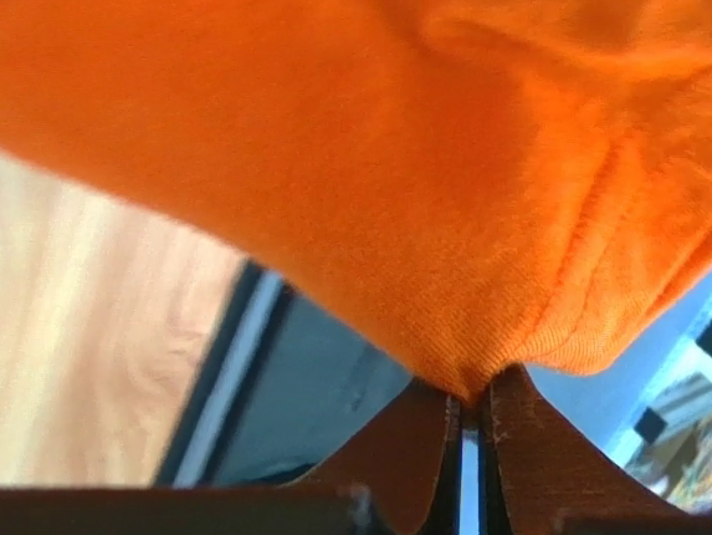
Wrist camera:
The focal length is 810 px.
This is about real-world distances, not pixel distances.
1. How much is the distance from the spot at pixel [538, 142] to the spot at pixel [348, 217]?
0.030 meters
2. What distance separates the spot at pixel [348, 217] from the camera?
0.118 meters
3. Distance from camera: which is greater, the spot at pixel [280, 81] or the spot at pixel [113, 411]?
the spot at pixel [113, 411]
